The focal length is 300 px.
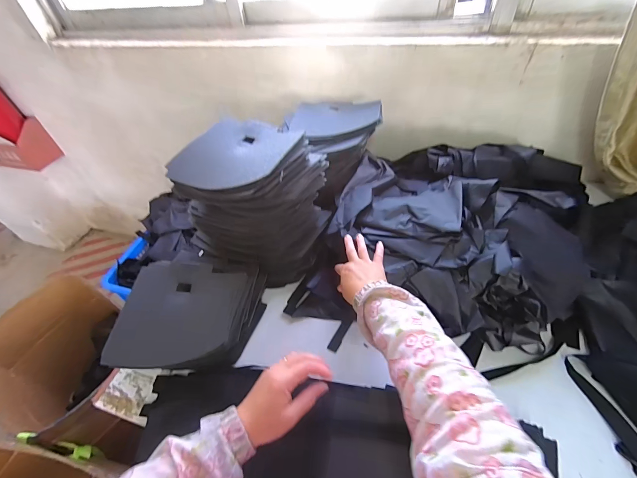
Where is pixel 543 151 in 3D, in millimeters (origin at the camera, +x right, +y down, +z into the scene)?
(621, -241, 824)

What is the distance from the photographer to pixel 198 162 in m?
0.57

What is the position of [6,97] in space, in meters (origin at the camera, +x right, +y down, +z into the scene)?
(-1.327, -0.602, 1.269)

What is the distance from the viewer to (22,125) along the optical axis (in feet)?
4.35

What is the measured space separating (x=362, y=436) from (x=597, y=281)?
1.692 ft

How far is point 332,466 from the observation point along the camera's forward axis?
16.34 inches

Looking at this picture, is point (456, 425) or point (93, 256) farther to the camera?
point (93, 256)

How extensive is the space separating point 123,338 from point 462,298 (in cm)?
60.2

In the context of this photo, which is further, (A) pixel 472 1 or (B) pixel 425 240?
(A) pixel 472 1

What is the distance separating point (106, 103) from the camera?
1.26 meters

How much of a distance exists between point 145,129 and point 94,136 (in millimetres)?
365

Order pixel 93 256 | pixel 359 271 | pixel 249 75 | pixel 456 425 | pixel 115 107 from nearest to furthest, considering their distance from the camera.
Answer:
pixel 456 425
pixel 359 271
pixel 249 75
pixel 115 107
pixel 93 256

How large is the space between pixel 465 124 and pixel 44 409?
1.77 meters

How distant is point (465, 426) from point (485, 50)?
0.80 metres

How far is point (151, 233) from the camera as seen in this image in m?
1.04

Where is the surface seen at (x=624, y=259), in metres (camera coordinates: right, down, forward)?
(0.626, 0.042, 0.611)

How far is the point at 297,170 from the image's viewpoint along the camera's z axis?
53.2 centimetres

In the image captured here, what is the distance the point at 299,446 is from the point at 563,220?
678 millimetres

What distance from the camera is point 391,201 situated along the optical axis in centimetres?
65.4

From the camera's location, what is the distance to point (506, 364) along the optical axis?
0.53 metres

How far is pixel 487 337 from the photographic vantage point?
0.54 m

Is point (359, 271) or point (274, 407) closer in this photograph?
point (274, 407)

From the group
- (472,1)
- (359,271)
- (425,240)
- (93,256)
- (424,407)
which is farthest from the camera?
(93,256)
